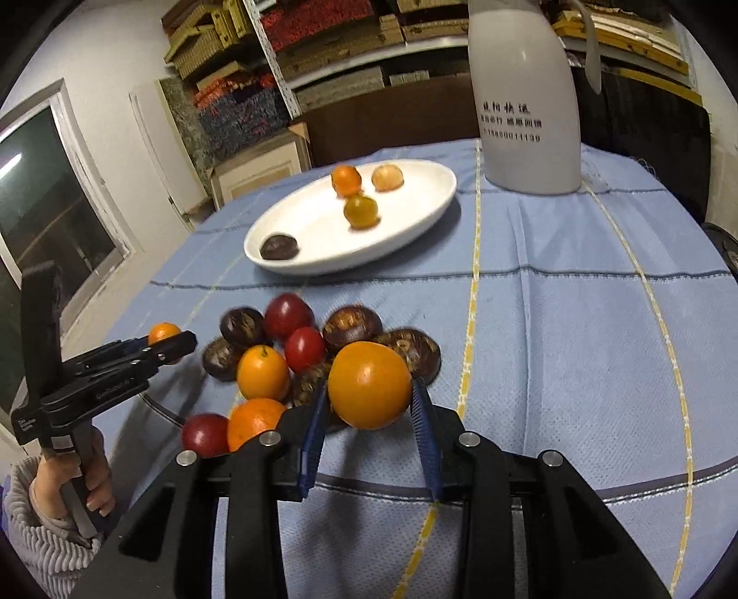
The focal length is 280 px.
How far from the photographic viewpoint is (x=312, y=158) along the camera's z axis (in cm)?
109.3

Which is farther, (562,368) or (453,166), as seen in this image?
(453,166)

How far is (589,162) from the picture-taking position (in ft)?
0.980

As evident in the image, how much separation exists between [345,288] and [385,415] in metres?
0.153

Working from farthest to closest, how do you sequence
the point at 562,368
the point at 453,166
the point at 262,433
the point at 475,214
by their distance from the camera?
1. the point at 453,166
2. the point at 475,214
3. the point at 562,368
4. the point at 262,433

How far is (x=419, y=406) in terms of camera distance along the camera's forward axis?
0.100 m

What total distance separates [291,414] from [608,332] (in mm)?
191

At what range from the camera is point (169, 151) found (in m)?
1.012

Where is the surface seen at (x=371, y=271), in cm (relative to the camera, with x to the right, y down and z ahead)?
(0.0, -3.8, 25.4)

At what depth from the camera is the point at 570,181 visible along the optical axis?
255mm

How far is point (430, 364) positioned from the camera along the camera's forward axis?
6.09 inches

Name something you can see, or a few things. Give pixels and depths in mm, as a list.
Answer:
- round orange fruit [369,385]: 109 mm

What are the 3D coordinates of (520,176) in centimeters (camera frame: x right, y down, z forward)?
(17.7, -16.3, 27.5)

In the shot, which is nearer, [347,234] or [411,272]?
[411,272]

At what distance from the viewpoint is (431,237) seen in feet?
0.878

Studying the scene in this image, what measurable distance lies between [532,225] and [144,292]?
25.41 inches

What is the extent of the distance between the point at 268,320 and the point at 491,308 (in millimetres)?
161

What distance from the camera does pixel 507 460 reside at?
0.070m
